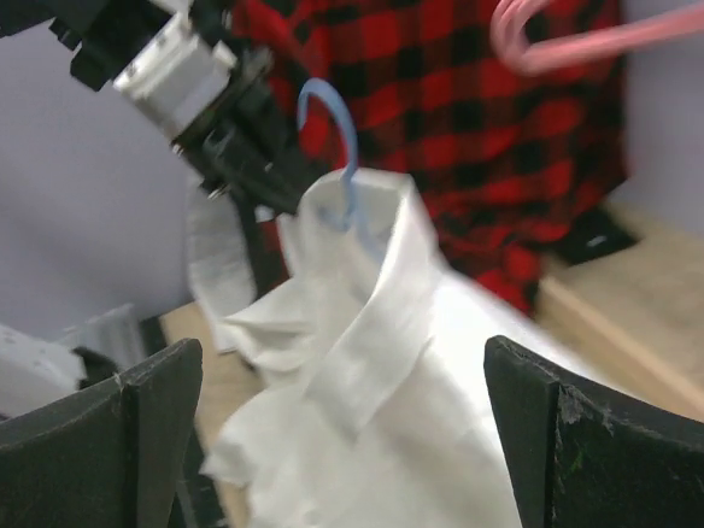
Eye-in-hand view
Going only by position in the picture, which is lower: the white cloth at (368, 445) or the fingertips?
In the picture, the white cloth at (368, 445) appears lower than the fingertips.
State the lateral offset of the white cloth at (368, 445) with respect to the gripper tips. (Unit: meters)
Approximately 0.022 meters to the right.
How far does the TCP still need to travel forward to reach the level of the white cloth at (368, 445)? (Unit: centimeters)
About 8.0 centimeters.
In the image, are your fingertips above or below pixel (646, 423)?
In the image, the fingertips are above pixel (646, 423).
